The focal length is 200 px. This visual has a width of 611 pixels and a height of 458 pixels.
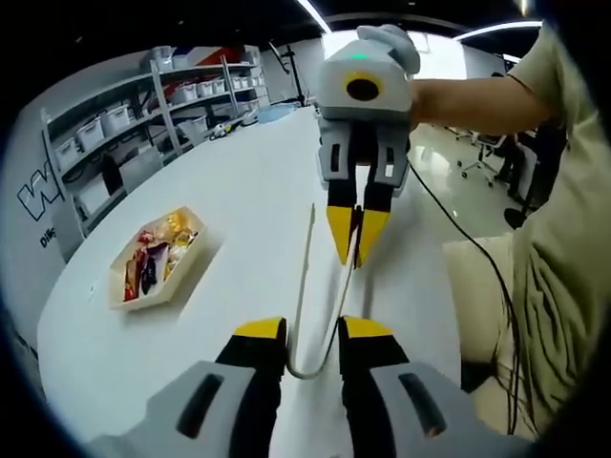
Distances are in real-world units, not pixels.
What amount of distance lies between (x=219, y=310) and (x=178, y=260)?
0.317 feet

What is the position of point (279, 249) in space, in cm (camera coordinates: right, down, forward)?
(-3.6, 2.4, 23.5)

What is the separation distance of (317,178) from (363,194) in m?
0.101

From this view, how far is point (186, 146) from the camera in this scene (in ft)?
6.884

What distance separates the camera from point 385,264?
0.626 feet

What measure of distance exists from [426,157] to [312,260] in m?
2.594

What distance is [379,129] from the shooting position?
0.505 feet

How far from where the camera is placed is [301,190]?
0.337 m

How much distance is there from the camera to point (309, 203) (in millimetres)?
300

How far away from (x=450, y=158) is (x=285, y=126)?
231.4 centimetres

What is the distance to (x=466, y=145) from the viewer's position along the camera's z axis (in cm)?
241.1

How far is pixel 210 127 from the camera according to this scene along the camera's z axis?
2780 mm

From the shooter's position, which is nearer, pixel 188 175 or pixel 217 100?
pixel 188 175

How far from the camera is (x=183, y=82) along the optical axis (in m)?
2.095

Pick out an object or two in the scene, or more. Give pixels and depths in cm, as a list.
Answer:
- container (157, 258): 21.2 cm
- white table (248, 172): 46.2 cm

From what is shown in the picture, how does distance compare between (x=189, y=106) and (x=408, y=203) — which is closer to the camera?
(x=408, y=203)

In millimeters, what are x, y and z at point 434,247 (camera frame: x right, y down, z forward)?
(139, 21, 192)

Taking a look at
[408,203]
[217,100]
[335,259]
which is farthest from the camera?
[217,100]
